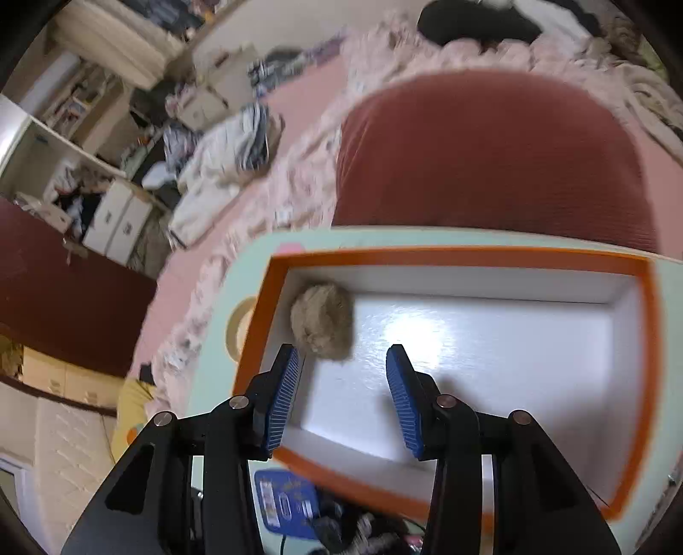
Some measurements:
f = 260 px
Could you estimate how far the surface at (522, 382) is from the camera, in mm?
Around 128 mm

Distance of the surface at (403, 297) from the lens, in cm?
Around 19.2 cm

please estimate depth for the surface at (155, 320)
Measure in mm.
Around 756 mm

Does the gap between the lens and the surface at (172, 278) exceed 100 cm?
No

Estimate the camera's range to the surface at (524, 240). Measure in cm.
Around 15.2 cm

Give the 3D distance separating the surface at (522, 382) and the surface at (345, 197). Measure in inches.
Around 8.3 in

